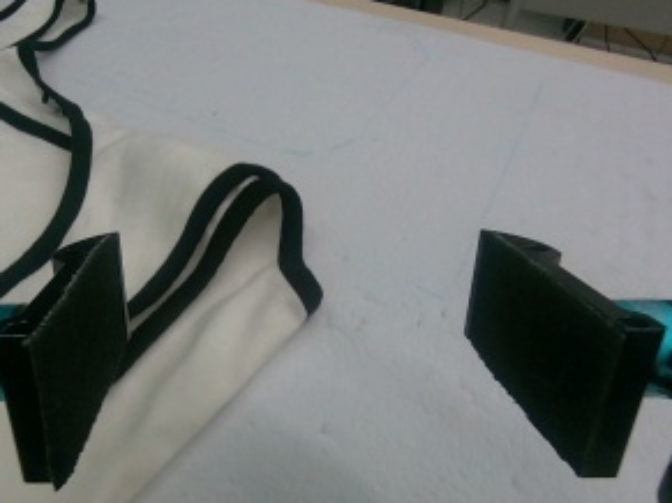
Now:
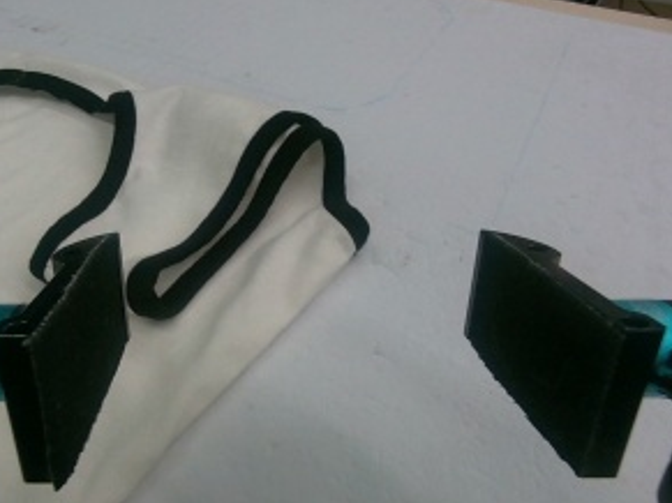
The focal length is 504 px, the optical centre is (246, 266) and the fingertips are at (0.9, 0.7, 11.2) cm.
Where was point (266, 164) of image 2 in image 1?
[218, 219]
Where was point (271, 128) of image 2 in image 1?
[225, 180]
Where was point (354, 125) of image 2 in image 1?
[319, 171]
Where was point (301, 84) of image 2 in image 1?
[268, 125]
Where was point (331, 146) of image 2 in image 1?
[289, 200]
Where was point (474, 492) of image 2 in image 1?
out of view
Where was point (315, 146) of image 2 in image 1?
[271, 199]
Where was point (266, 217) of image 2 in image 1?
[216, 276]
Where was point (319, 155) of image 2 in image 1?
[277, 208]
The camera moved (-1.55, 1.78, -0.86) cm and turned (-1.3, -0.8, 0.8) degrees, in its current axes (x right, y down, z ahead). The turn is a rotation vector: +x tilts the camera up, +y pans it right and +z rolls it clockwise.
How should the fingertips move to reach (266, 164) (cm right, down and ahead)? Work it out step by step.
In image 1: (218, 219)
Lens distortion: small
Without the rotation = (218, 219) rotated by (1.3, 0.8, -0.8) degrees = (224, 208)
Shift in y = 208 − 164 = 44 px
Pixels from centre = 208 − 266 = -58 px
Depth = (focal length × move down − pixels from centre × move ahead) / shift = (504 × 1.78 − (-58) × (-0.86)) / 44 = (897.12 − 49.88) / 44 = 847.24 / 44 = 19.3 cm
Right of the camera = (x − centre x) × depth / focal length = (266 − 246) × 19.3 / 504 = 0.8 cm
Down from the camera = (y − centre y) × depth / focal length = (164 − 266) × 19.3 / 504 = -3.9 cm
Offset = (right, down, depth) − fingertips = (0.8, -3.9, 19.3) − (0.9, 0.7, 11.2) = (-0.1, -4.6, 8.1) cm
Between the fingers? no
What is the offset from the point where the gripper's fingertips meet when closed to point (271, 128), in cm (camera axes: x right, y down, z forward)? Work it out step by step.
In image 1: (225, 180)
Lens distortion: small
Without the rotation = (225, 180) rotated by (1.3, 0.8, -0.8) degrees = (231, 168)
Shift in x = 231 − 271 = -40 px
Pixels from centre = 231 − 246 = -15 px
Depth = (focal length × move right − pixels from centre × move ahead) / shift = (504 × (-1.55) − (-15) × (-0.86)) / (-40) = (-781.2 − 12.9) / (-40) = -794.1 / (-40) = 19.9 cm
Right of the camera = (x − centre x) × depth / focal length = (271 − 246) × 19.9 / 504 = 1.0 cm
Down from the camera = (y − centre y) × depth / focal length = (128 − 266) × 19.9 / 504 = -5.4 cm
Offset = (right, down, depth) − fingertips = (1.0, -5.4, 19.9) − (0.9, 0.7, 11.2) = (0.1, -6.1, 8.7) cm
Between the fingers? no
